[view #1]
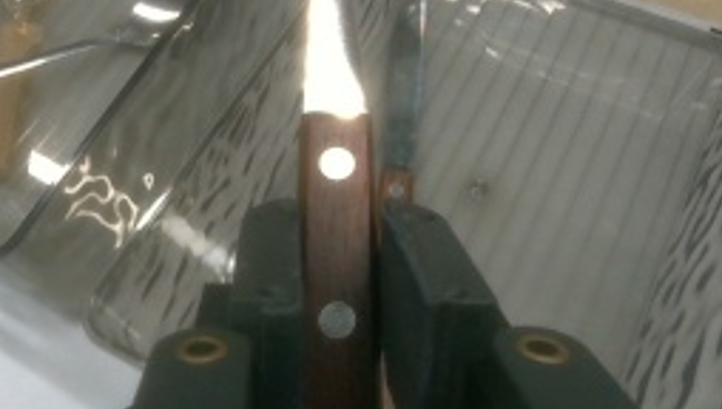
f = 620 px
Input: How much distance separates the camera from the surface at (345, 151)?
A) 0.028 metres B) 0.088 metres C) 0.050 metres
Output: B) 0.088 metres
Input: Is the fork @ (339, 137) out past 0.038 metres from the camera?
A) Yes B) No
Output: A) Yes
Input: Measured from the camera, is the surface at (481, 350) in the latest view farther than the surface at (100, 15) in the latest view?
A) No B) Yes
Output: A) No
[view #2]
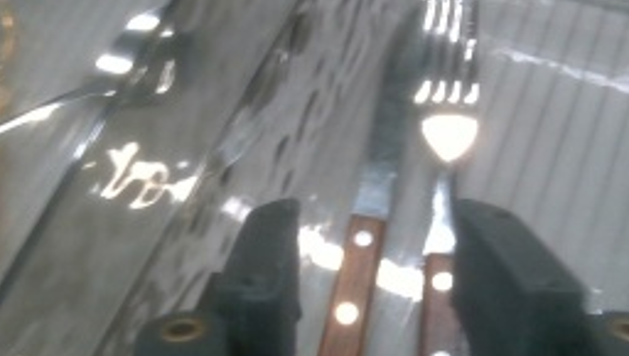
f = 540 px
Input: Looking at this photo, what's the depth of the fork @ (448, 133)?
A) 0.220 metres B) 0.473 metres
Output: A) 0.220 metres
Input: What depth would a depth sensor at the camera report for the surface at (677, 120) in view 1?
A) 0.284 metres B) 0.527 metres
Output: A) 0.284 metres
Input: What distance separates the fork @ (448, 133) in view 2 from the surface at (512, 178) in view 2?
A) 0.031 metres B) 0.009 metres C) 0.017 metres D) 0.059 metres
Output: A) 0.031 metres
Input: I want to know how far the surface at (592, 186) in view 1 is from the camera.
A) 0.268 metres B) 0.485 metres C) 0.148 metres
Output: A) 0.268 metres
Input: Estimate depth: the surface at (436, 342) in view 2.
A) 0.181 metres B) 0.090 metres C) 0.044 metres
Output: A) 0.181 metres
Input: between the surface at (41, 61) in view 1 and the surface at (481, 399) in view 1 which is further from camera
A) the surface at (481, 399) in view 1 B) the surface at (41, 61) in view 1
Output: B) the surface at (41, 61) in view 1
